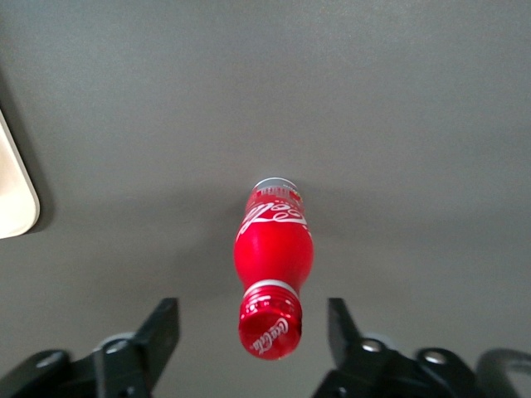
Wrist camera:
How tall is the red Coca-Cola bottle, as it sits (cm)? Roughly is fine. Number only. 18
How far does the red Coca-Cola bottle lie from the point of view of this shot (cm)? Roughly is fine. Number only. 16
